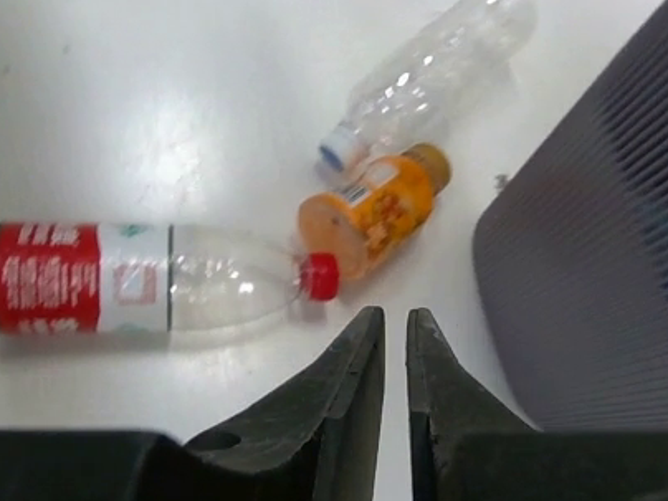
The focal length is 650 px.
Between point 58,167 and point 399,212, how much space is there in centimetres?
22.4

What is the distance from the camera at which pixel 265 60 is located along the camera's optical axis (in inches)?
20.02

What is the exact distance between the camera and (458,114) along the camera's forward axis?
0.533 meters

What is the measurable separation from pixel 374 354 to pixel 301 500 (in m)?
0.055

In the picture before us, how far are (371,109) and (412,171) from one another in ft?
0.232

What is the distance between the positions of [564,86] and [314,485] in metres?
0.559

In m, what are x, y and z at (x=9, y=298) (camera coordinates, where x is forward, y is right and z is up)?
(0.364, -0.169, -0.025)

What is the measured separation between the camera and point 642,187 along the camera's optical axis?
0.285m

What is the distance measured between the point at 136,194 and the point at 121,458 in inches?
16.89

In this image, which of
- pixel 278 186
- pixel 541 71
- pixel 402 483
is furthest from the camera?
pixel 541 71

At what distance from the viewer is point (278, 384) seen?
0.327 feet

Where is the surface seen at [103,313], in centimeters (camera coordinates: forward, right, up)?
(37.8, -12.6, -3.5)

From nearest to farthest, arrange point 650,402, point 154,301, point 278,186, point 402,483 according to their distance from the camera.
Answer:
point 650,402 < point 154,301 < point 402,483 < point 278,186

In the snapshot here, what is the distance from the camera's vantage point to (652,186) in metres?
0.278

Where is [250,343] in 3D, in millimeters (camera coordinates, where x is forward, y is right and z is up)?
(434, -53, -60)

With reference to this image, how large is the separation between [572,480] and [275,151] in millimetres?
463

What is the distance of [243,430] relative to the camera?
0.275 ft

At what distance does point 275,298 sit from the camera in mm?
414

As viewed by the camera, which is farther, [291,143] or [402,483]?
[291,143]

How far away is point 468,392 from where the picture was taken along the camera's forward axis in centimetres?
9.4

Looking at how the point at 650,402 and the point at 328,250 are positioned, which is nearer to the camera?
the point at 650,402

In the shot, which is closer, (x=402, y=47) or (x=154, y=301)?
(x=154, y=301)

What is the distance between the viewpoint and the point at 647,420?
33.5 cm
